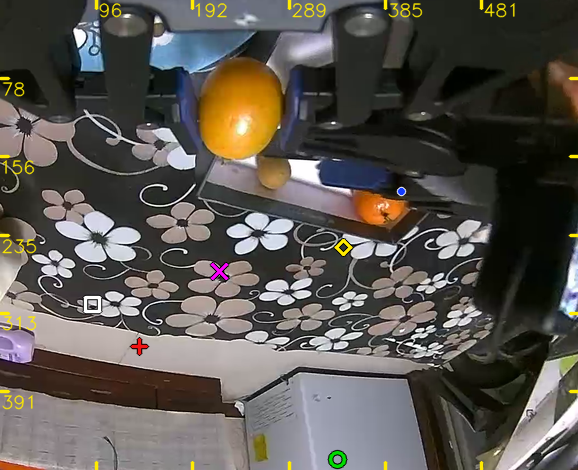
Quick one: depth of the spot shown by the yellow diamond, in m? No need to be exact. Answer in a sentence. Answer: The depth of the spot shown by the yellow diamond is 0.41 meters.
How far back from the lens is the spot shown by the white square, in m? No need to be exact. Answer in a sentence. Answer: Looking through the camera, the spot shown by the white square is about 0.41 meters away.
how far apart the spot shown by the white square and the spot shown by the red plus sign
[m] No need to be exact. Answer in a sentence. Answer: The spot shown by the white square and the spot shown by the red plus sign sit about 1.22 meters from each other.
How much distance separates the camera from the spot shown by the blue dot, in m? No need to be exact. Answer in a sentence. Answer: The spot shown by the blue dot is at a depth of 0.24 meters.
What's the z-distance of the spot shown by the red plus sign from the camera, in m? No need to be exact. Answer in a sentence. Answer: The spot shown by the red plus sign lies at roughly 1.52 meters from the camera.
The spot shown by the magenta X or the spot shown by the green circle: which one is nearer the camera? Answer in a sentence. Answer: Looking at the spot shown by the magenta X and the spot shown by the green circle, the camera sits closer to the spot shown by the magenta X.
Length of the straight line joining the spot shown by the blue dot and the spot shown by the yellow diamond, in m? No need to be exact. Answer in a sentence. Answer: As the crow flies, the spot shown by the blue dot to the spot shown by the yellow diamond is 0.17 meters.
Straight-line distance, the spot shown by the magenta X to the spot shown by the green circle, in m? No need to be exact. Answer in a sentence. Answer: In the real scene, the spot shown by the magenta X and the spot shown by the green circle are separated by 1.64 meters, point to point.
